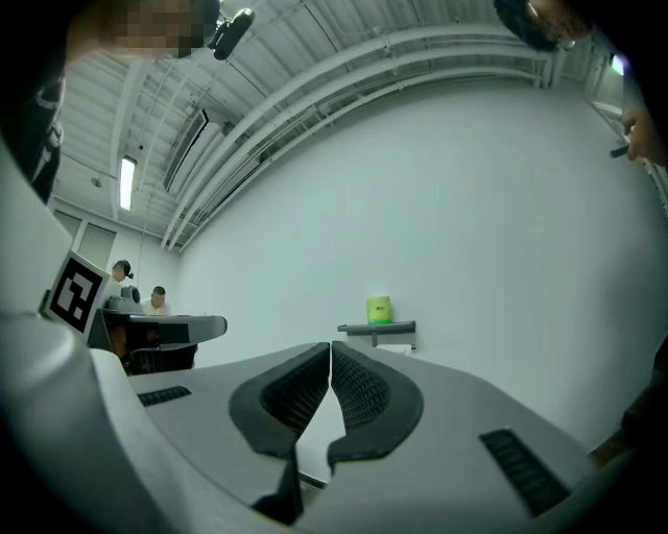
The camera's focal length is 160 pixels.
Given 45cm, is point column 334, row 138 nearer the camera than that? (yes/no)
No.
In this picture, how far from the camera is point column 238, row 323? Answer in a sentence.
It's roughly 109.0cm from the lens.
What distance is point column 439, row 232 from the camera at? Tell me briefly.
About 57.2cm.
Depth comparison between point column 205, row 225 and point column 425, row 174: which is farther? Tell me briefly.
Farther: point column 205, row 225
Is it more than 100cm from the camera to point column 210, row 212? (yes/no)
Yes.
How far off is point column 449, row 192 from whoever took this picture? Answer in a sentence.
The depth is 57.9cm.
